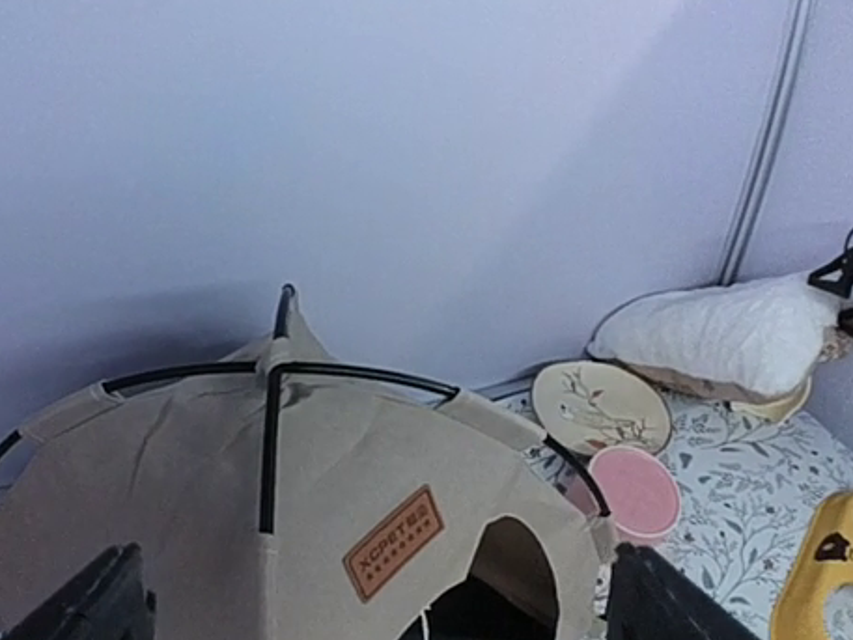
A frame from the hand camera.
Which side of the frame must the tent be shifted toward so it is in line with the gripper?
right
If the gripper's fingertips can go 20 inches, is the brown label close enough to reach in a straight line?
yes
